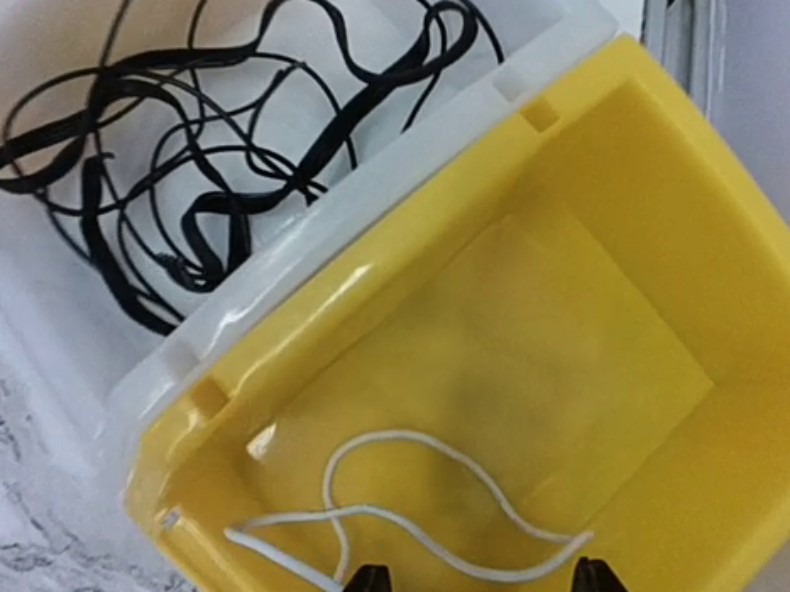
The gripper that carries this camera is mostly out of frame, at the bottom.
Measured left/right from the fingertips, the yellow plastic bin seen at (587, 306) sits 1.5 inches right.
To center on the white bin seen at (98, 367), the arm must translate left.
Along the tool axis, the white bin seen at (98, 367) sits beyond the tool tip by 2.1 inches.
